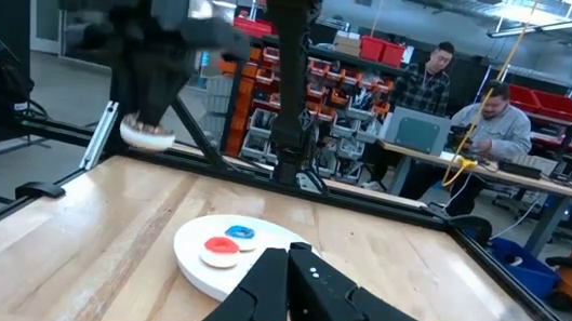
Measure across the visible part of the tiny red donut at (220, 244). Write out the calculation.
Physical span ~ 4.0 cm
Opposite edges: (204, 245), (237, 245)
Apparent span = 237 - 204 = 33 px
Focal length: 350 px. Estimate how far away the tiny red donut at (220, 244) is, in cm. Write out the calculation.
Depth = focal length * physical span / apparent span = 350 * 4.0 / 33 = 42.4 cm
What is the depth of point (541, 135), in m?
2.58
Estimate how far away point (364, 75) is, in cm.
197.8
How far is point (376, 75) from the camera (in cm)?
197.2
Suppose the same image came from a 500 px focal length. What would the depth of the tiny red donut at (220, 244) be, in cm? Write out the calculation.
Depth = focal length * physical span / apparent span = 500 * 4.0 / 33 = 60.6 cm
